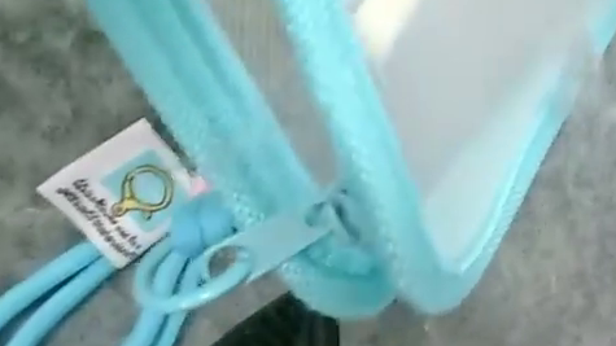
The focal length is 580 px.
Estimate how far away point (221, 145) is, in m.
0.10
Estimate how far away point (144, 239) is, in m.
0.16
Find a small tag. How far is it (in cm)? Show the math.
Location: (113, 192)
Endpoints: (79, 230), (170, 149)
Apparent size = √((170 − 79)² + (230 − 149)²) = 122 px
Real size ≈ 3.1 cm
Distance from the camera = focal length × real size / apparent size = 580 × 3.1 / 122 = 14.7 cm
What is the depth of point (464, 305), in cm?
20.9
